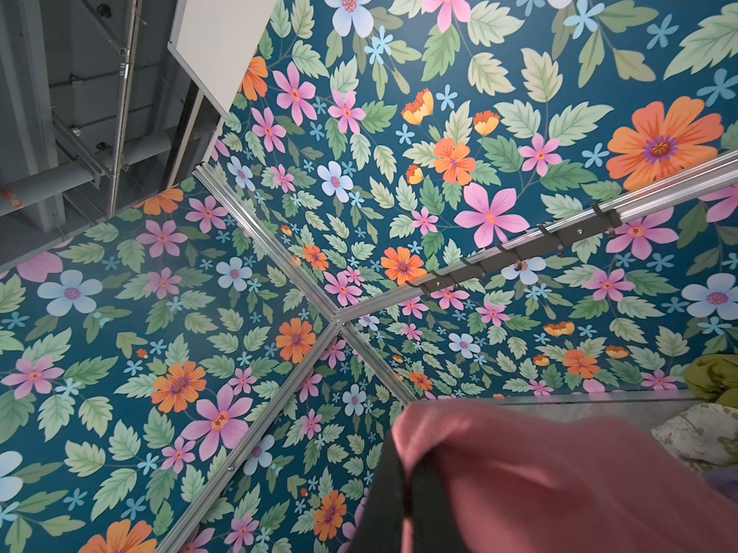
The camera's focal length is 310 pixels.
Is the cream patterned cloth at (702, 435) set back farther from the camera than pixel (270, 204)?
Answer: no
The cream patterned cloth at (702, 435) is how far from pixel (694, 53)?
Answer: approximately 0.51 m
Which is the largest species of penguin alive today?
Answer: The emperor penguin
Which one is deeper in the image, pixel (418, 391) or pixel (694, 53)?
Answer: pixel (418, 391)
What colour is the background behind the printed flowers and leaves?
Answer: Dark teal blue
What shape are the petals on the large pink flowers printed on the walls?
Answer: They are long ovals that narrow toward the ends.
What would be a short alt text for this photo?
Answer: Fabric held near floral-patterned panels
